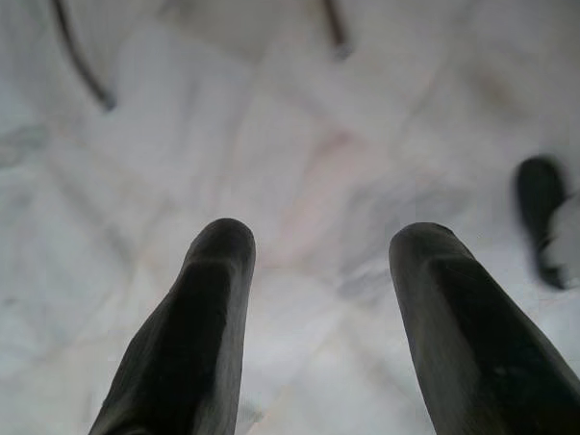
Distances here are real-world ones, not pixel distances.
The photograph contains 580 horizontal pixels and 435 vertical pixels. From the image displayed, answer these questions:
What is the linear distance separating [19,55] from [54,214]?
0.342 m

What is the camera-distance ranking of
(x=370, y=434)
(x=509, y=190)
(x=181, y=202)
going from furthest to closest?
1. (x=181, y=202)
2. (x=370, y=434)
3. (x=509, y=190)

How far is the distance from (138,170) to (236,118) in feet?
0.763

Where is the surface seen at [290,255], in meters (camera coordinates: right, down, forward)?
(0.000, 0.065, 0.678)

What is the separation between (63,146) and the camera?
83.7cm

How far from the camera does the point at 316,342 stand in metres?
0.675

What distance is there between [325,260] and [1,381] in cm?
83.7

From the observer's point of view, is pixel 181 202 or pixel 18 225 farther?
pixel 18 225

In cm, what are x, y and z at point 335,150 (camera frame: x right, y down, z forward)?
(7.3, -10.7, 64.3)

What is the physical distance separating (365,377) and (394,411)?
0.230 feet

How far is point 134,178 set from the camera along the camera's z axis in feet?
2.618

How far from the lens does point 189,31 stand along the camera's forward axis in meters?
0.788

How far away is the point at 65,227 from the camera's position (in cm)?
84.6

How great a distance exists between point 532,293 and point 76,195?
0.854 metres

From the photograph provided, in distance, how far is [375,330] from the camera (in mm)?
642

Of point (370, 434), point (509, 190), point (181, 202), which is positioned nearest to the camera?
point (509, 190)

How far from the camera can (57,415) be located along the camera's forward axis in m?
0.891

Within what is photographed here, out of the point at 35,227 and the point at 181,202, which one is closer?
the point at 181,202

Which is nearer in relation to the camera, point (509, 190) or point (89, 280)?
point (509, 190)

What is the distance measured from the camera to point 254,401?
0.726 m

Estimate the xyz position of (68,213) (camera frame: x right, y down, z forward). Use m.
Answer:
(-0.464, -0.009, 0.842)

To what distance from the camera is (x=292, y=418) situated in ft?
2.311

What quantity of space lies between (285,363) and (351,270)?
0.680 ft
